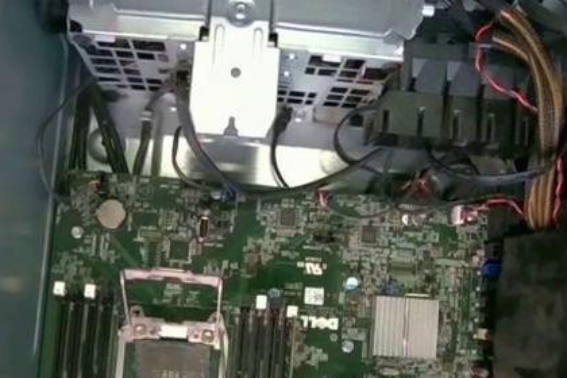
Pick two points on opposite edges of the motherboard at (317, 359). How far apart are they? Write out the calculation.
Actual size ~ 30.2 cm
Edges: (42, 349), (475, 366)
Size in pixels = sqrt((475 - 42)**2 + (366 - 349)**2) = 433 px
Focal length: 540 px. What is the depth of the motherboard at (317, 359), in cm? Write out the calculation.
Distance = focal length * actual size / size in pixels = 540 * 30.2 / 433 = 37.7 cm
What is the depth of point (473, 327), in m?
0.375
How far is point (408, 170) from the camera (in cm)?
37.8
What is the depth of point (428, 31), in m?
0.300
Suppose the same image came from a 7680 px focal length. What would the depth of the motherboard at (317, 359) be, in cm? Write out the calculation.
Distance = focal length * actual size / size in pixels = 7680 * 30.2 / 433 = 535.6 cm
